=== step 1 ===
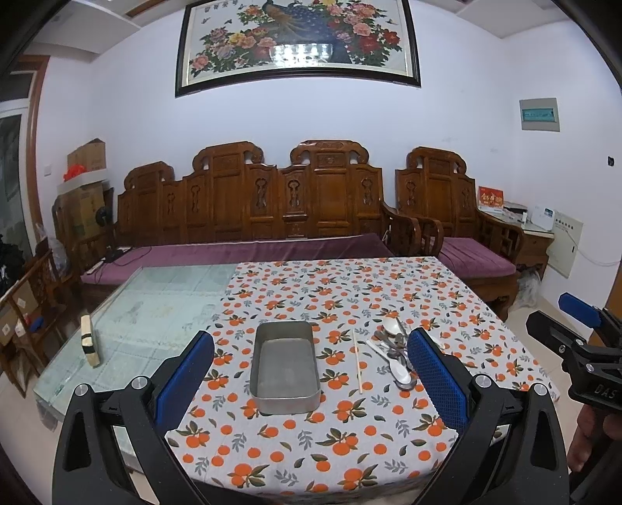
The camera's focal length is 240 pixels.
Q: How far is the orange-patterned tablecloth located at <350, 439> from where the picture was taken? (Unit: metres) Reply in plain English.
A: Roughly 0.310 m from the viewpoint.
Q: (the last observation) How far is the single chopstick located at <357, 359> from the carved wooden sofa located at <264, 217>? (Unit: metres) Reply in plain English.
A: That's roughly 1.246 m.
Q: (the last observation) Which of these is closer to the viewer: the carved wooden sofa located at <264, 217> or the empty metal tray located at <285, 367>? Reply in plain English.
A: The empty metal tray sits closer.
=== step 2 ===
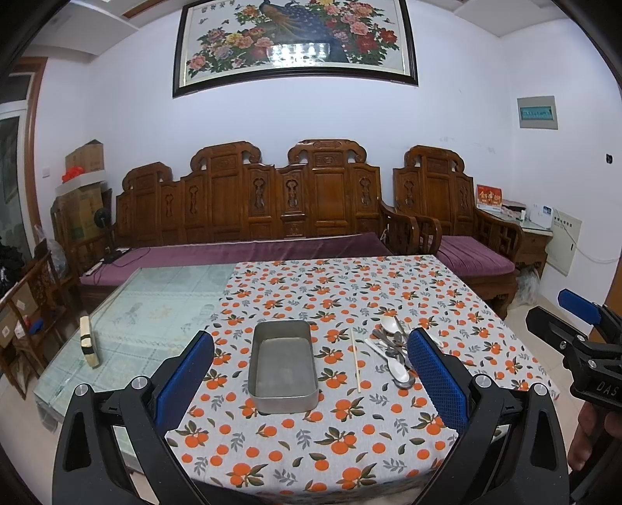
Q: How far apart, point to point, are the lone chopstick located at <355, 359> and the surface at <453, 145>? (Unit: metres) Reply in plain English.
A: Approximately 1.773 m.
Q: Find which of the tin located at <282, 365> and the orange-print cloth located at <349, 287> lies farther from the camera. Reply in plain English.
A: That's the orange-print cloth.
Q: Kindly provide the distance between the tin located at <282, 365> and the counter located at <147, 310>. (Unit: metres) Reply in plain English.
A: roughly 0.513 m
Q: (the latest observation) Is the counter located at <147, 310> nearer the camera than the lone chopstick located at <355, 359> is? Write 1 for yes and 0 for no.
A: 0
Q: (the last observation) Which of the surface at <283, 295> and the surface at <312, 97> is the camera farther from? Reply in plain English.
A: My answer is the surface at <312, 97>.
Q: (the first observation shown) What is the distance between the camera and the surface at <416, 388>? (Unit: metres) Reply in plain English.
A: About 0.392 m from the camera.
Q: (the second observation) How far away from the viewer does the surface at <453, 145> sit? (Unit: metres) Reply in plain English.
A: About 1.422 m.
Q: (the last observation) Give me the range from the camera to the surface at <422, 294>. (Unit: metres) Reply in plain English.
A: Roughly 0.692 m.
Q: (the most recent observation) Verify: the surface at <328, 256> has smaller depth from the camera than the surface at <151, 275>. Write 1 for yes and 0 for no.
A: 0
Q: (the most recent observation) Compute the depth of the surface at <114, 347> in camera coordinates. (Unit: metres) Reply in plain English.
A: It's about 0.473 m away.
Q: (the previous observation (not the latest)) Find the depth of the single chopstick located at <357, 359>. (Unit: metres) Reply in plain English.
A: 0.477 m, roughly.
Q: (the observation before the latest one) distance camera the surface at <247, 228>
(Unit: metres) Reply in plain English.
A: 1.549 m, roughly.
